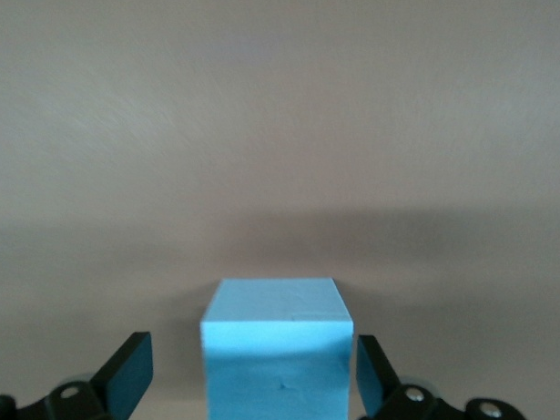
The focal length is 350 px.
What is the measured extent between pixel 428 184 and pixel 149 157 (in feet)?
0.52

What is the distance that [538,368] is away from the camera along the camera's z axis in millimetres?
211

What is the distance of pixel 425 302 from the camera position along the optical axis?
0.676 ft

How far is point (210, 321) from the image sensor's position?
5.68 inches

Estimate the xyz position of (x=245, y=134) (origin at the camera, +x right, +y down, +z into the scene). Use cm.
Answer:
(-1.9, -4.2, 19.5)

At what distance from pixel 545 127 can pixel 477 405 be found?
0.17 m

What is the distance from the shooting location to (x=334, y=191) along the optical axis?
0.652 ft

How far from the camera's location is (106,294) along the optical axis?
0.664 feet

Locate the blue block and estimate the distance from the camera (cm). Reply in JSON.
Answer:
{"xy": [276, 360], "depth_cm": 14.4}

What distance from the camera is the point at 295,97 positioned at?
0.19m

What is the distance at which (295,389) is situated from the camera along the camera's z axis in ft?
0.47

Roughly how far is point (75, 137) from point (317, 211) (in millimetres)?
140

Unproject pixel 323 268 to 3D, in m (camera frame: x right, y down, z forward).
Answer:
(0.025, 0.034, 0.203)

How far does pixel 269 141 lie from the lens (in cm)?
19.5

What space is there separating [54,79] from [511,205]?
0.27 m
